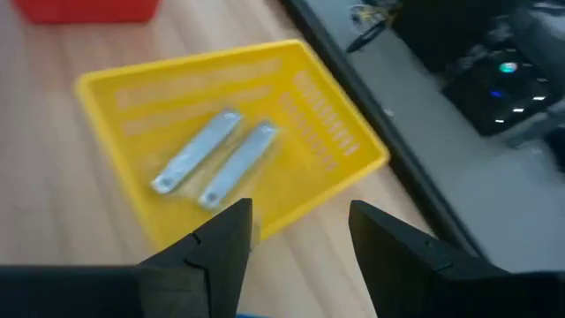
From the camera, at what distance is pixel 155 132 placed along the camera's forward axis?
192 mm

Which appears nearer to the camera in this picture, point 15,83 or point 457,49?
point 15,83

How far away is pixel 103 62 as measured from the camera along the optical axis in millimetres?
211

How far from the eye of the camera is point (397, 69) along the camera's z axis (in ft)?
6.495

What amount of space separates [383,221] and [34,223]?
0.574 feet

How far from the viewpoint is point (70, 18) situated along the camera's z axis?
0.205m

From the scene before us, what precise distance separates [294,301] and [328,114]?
13.2cm

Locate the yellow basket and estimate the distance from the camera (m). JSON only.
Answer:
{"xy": [340, 119], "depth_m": 0.210}

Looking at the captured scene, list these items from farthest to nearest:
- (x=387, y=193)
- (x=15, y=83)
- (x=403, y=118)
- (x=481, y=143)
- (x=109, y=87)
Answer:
(x=481, y=143)
(x=403, y=118)
(x=387, y=193)
(x=15, y=83)
(x=109, y=87)

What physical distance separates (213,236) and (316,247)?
145 mm

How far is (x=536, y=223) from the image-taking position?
176.8cm

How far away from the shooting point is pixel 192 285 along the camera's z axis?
52 mm

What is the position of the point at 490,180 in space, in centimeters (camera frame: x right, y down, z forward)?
(132.3, 12.4, 178.9)

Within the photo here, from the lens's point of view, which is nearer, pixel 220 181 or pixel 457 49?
pixel 220 181

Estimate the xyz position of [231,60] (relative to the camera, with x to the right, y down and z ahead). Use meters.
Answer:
(-0.032, -0.066, 0.189)

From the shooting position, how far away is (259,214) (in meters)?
0.198

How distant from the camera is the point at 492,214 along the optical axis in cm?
165.2

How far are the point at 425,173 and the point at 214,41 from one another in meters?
0.227
